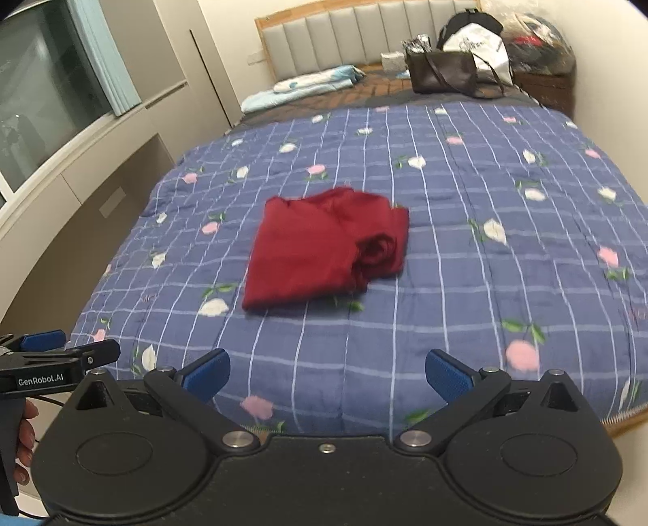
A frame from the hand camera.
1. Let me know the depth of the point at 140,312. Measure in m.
approx. 0.575 meters
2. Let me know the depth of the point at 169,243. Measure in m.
approx. 0.729 meters
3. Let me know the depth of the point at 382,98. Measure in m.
approx. 1.139 meters
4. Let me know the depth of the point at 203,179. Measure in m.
approx. 0.889 meters
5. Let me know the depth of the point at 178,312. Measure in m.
approx. 0.547 meters
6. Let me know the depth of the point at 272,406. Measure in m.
approx. 0.405 meters
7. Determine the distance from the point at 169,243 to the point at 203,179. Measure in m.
approx. 0.280 meters
